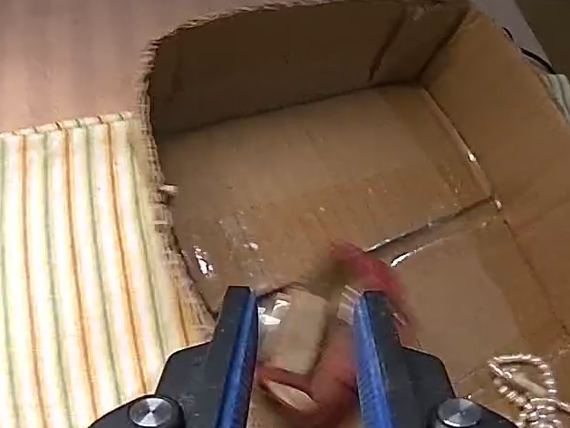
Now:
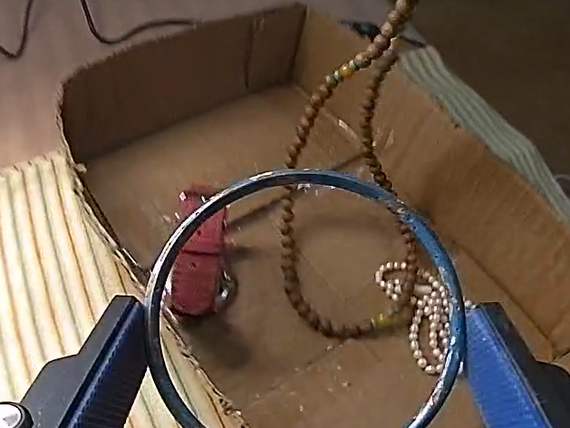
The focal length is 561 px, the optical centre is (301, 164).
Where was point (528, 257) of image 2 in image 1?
out of view
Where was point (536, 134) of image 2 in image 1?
out of view
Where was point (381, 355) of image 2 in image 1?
out of view
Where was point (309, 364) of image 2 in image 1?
out of view
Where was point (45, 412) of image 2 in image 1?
on the gripper
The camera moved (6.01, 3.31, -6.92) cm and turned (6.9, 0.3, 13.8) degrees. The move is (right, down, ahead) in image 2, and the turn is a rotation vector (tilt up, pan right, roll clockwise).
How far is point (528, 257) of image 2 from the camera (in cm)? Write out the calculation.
Match in image 1: out of view, so can't triangulate
Estimated depth ≈ 27.0 cm
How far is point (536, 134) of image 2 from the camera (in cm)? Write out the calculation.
Match in image 1: out of view, so can't triangulate
Estimated depth ≈ 93.9 cm
